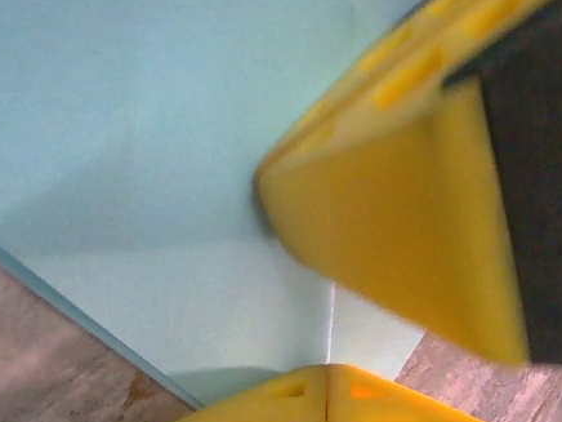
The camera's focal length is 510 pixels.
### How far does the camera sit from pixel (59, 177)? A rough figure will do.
About 6 centimetres.

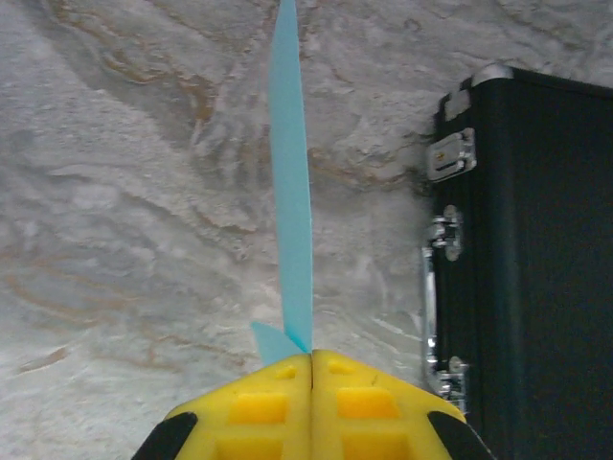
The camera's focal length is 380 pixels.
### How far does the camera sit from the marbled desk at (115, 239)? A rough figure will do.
About 22 centimetres.

